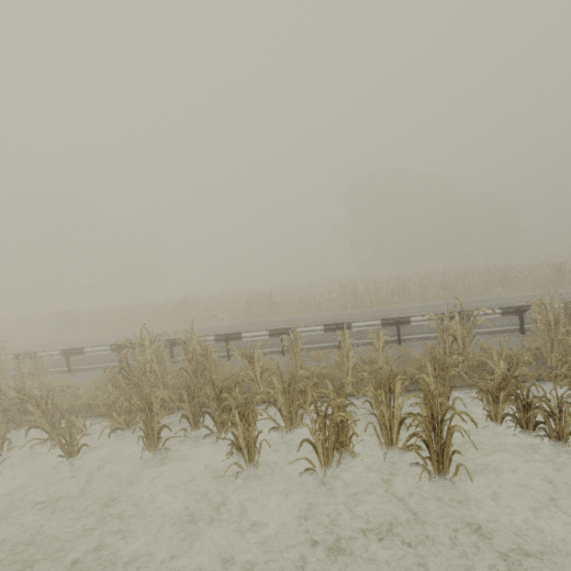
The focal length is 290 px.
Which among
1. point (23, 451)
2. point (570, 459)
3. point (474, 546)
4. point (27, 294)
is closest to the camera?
point (474, 546)

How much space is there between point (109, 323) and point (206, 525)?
806 inches

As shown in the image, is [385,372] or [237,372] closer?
[385,372]

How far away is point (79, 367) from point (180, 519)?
921 cm

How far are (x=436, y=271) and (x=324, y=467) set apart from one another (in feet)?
93.1

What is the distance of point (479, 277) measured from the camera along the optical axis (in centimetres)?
2025

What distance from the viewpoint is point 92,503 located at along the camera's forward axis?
531 cm

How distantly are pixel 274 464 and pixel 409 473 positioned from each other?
2517 millimetres

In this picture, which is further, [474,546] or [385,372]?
[385,372]

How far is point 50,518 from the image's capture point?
16.6ft

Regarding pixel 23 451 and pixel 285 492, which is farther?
pixel 23 451

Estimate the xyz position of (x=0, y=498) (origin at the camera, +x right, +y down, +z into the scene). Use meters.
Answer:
(-5.55, 4.14, 5.75)

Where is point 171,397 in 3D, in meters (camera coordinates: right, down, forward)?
(-2.64, 2.59, 6.81)

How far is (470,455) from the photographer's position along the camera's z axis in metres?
5.42

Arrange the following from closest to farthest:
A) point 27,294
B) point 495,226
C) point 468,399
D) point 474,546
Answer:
point 474,546
point 468,399
point 27,294
point 495,226

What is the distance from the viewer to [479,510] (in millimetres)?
4248

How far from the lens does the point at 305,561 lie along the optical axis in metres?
3.81

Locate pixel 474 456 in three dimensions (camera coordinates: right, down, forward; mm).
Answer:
(3487, 3164, 5384)

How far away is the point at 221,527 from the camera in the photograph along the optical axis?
4.48 m
